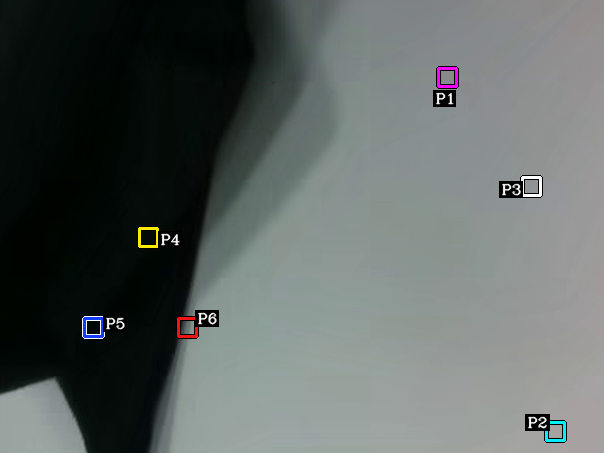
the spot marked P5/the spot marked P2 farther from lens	The spot marked P5.
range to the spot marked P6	238 millimetres.
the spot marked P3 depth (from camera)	152 millimetres.
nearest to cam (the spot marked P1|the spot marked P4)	The spot marked P1.
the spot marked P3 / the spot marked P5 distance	151 millimetres.
